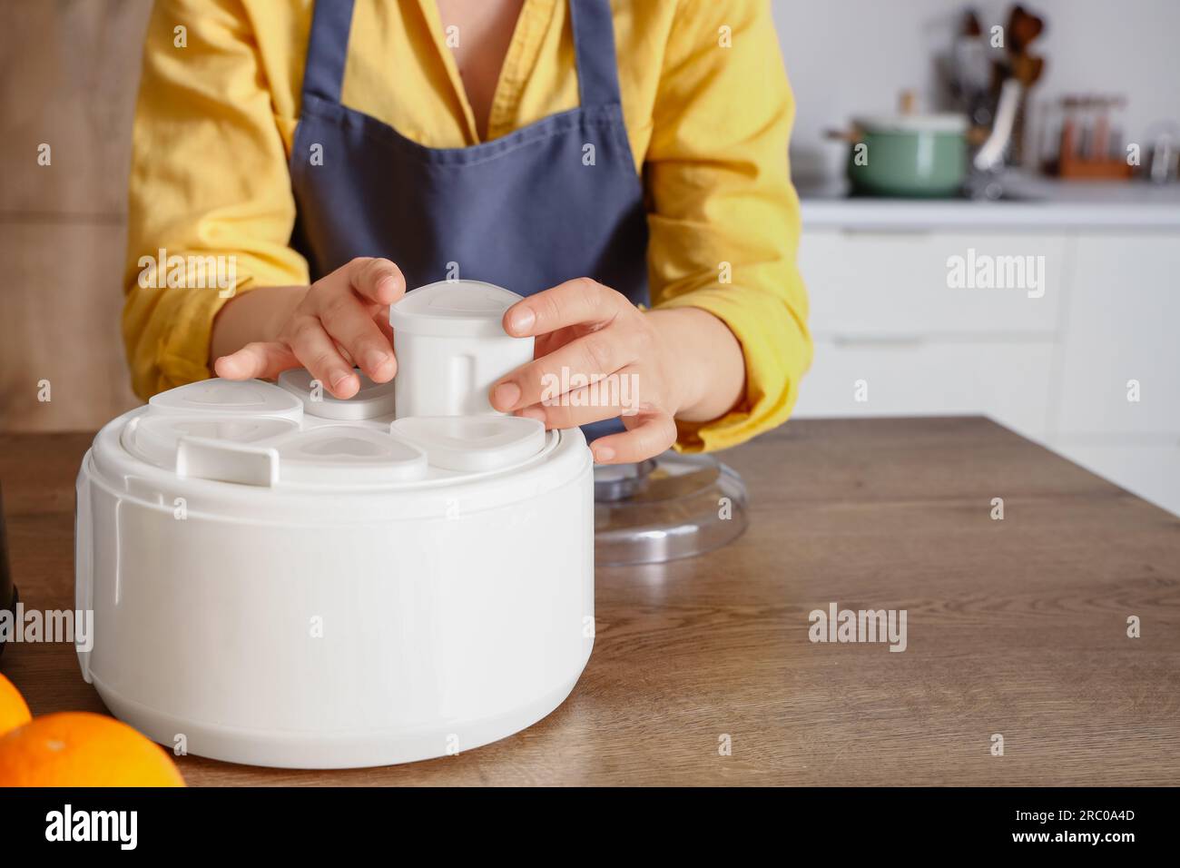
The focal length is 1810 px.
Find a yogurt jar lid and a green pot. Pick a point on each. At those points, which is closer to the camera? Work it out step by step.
Yogurt jar lid: pixel (472, 439), depth ≈ 91.6 cm
Green pot: pixel (909, 156), depth ≈ 267.9 cm
Comparison: 91.6 < 267.9
Closer to the camera: yogurt jar lid
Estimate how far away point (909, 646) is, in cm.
104.8
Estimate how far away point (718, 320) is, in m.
1.27
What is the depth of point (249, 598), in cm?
86.4
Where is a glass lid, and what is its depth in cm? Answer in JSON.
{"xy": [665, 509], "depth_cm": 122.7}
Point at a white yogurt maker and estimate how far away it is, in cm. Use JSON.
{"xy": [341, 557], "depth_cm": 85.7}
